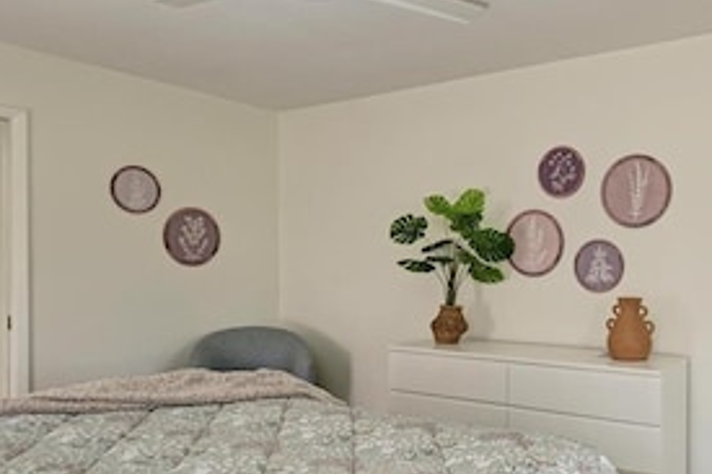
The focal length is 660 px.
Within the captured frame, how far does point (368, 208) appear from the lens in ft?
15.5

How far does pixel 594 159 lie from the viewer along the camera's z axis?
3.55 m

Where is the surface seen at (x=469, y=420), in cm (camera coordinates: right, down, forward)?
(64, 101, 352)

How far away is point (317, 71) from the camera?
4174 mm

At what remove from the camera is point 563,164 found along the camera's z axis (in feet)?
12.1

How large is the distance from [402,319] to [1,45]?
8.72ft

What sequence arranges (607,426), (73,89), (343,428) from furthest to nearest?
(73,89)
(607,426)
(343,428)

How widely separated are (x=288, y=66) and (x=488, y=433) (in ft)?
8.95

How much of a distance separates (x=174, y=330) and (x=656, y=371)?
309 cm

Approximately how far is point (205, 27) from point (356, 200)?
1.64 m

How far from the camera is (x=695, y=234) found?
3.14 m

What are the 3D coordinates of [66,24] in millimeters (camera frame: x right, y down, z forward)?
(-1319, -1013, 3653)

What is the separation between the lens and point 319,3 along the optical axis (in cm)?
314

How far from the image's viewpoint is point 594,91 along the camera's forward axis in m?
3.55

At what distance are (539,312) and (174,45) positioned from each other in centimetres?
246

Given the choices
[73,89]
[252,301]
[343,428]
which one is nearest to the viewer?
[343,428]

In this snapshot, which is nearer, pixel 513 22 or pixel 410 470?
pixel 410 470

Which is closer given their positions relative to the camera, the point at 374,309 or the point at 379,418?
the point at 379,418

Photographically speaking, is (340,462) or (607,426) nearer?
(340,462)

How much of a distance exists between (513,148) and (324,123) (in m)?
1.59

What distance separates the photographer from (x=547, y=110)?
12.3ft

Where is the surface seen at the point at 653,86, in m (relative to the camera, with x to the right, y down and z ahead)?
(1.60, -0.82, 3.31)

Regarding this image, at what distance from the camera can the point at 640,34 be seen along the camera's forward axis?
10.4ft
